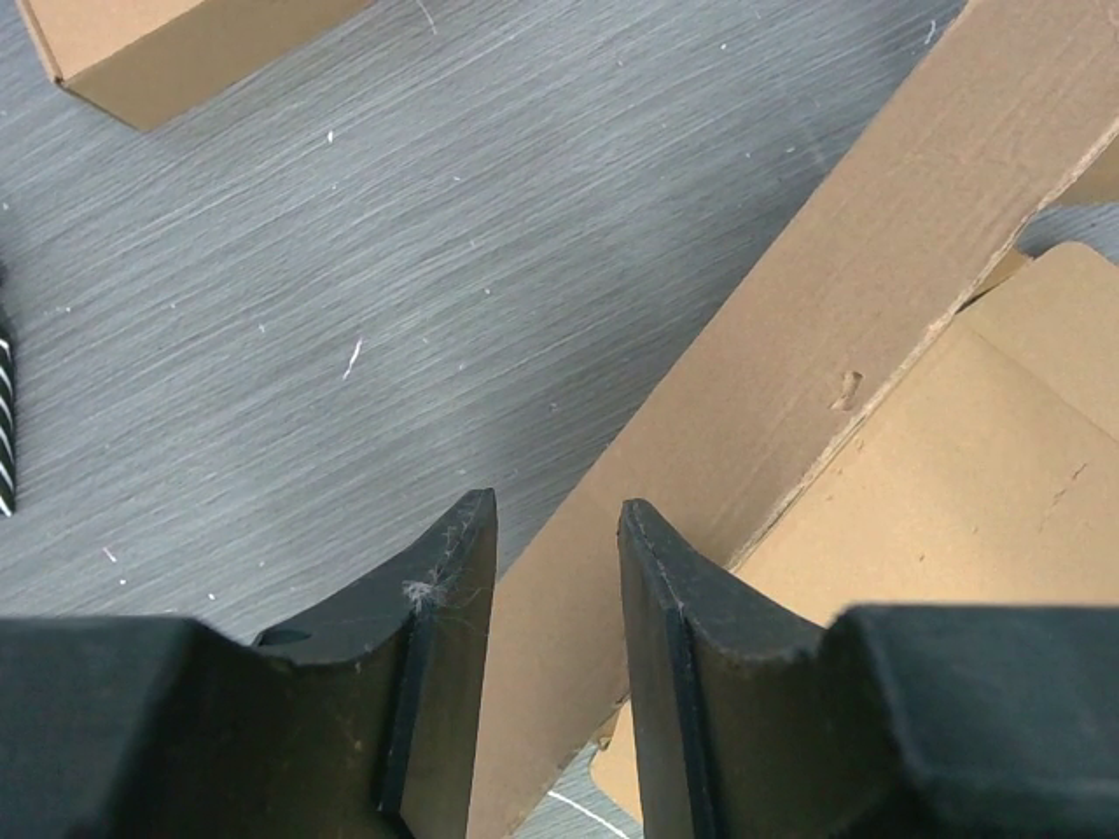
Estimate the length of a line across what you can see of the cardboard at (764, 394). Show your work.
Physical span ≈ 4.5 cm
Edges: (698, 340), (835, 451)
Apparent span = √((835 - 698)² + (451 - 340)²) = 176 px
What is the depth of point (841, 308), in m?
0.160
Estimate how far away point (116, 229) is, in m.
0.390
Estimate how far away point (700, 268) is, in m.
0.355
